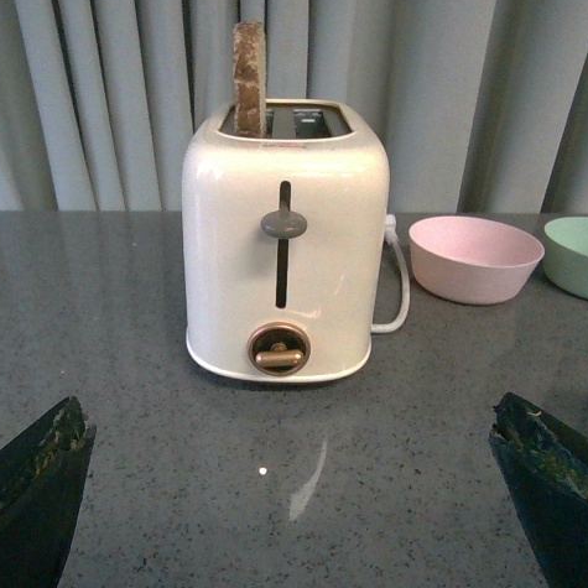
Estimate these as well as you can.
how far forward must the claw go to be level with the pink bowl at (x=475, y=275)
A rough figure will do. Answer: ~293 mm
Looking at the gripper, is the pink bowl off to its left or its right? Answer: right
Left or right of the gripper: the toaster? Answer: right
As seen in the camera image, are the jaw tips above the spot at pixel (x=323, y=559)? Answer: yes
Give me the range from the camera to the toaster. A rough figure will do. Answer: ~268 mm
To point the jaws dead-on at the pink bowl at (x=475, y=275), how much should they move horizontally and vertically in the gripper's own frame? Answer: 193 mm to the right, then 122 mm down
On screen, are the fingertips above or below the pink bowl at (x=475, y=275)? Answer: below
